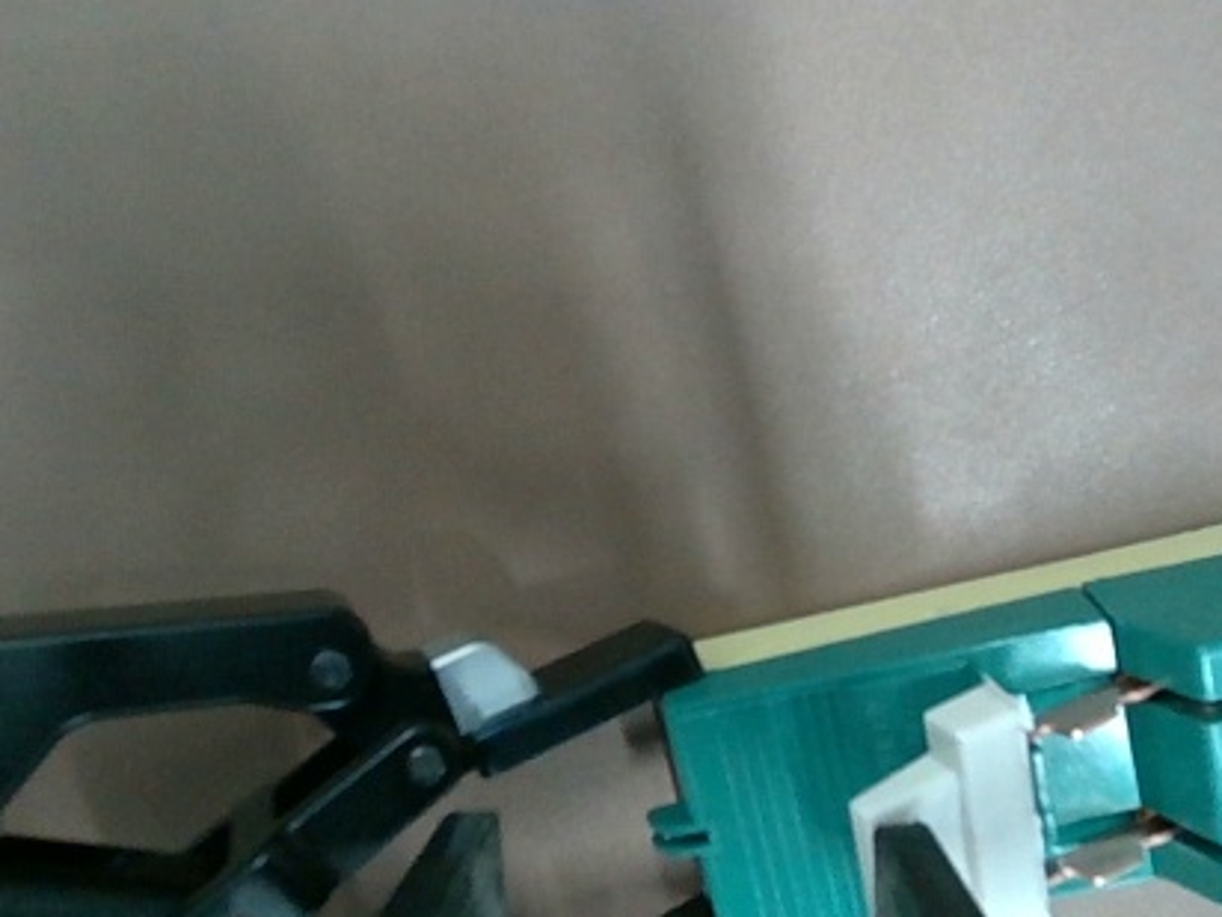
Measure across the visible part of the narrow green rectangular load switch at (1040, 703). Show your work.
Actual span ≈ 5.0 cm
Endpoints: (1013, 573), (1080, 886)
Apparent span = √((1080 − 1013)² + (886 − 573)²) = 320 px
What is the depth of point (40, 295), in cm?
18.8
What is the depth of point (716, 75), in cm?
18.6
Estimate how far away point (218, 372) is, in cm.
19.1
